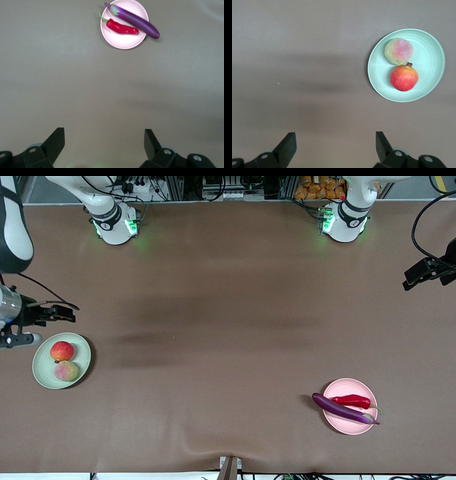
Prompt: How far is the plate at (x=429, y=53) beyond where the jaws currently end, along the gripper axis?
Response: 25.7 cm

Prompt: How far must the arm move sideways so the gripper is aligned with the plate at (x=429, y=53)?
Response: right by 27.1 cm

